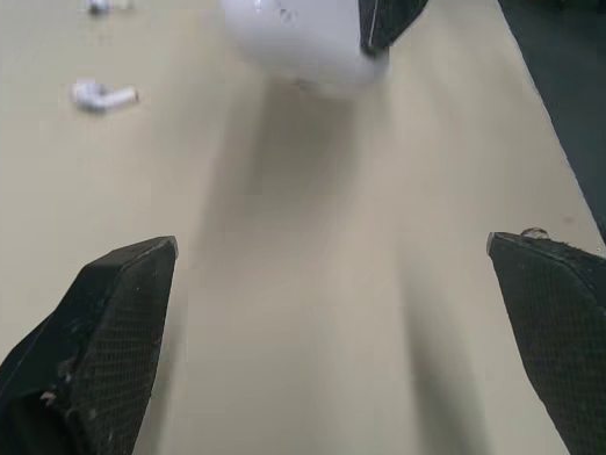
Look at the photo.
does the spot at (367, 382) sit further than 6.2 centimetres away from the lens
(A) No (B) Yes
B
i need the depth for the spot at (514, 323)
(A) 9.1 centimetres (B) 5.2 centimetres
A
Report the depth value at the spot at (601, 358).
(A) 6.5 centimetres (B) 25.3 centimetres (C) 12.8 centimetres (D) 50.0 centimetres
A
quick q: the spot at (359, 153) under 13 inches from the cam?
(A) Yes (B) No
A
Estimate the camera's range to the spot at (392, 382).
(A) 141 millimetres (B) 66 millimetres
A
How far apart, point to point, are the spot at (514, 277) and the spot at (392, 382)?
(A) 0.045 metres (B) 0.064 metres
B
